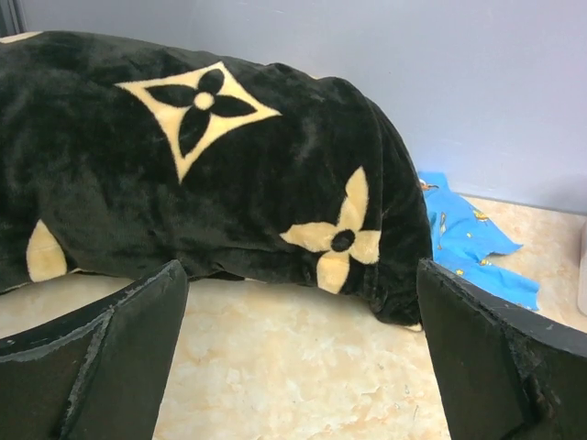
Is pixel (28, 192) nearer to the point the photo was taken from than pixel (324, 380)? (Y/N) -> Y
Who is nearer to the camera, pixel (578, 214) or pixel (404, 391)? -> Pixel (404, 391)
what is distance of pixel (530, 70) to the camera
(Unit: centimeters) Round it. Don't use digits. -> Sixty-four centimetres
